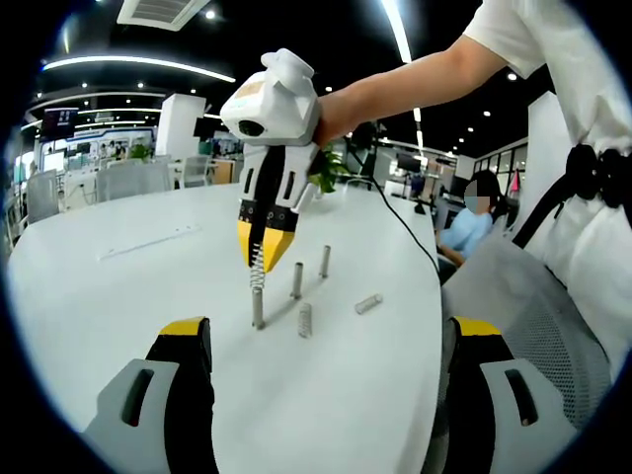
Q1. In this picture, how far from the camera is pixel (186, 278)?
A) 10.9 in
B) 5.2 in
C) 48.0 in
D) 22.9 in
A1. A)

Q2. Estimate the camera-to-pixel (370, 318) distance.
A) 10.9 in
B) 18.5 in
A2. A)

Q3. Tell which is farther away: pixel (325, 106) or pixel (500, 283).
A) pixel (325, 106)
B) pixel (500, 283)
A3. B)

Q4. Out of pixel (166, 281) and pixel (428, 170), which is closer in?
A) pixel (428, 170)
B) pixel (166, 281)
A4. B)

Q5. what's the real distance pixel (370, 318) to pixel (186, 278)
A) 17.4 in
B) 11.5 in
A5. B)

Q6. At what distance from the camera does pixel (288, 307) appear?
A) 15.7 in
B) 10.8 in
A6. B)

